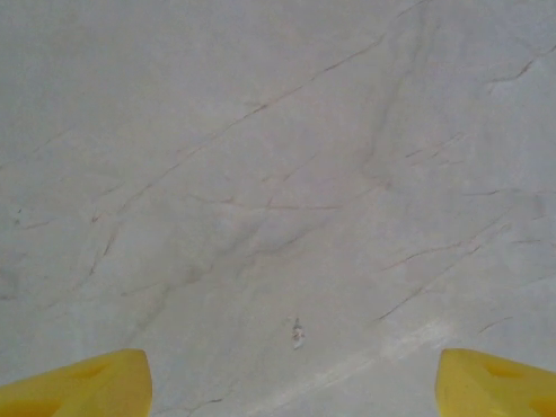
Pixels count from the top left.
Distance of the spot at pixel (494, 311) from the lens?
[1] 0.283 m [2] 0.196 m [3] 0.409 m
[2]
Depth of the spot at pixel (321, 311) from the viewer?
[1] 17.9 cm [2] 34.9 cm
[1]
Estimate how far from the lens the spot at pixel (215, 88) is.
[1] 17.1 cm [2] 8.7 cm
[1]
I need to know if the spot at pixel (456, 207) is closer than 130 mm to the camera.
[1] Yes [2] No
[2]
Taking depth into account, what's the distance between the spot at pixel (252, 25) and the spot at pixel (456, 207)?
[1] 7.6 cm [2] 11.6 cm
[2]
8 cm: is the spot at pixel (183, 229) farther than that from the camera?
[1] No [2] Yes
[2]
